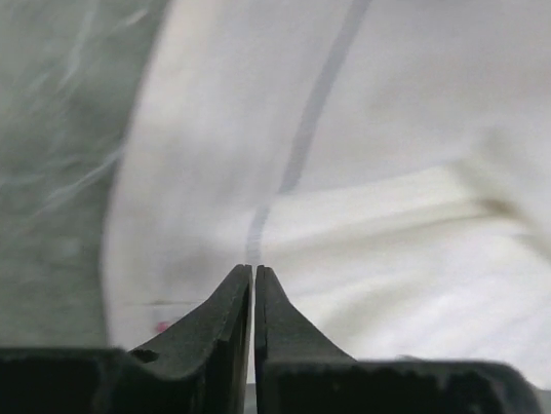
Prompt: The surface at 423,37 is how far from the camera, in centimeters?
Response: roughly 20cm

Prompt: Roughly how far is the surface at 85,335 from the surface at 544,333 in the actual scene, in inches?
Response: roughly 14in

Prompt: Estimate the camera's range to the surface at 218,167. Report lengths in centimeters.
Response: roughly 20cm

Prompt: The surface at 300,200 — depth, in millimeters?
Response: roughly 220mm

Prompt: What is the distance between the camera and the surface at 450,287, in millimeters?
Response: roughly 288mm

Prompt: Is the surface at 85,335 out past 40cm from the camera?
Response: no

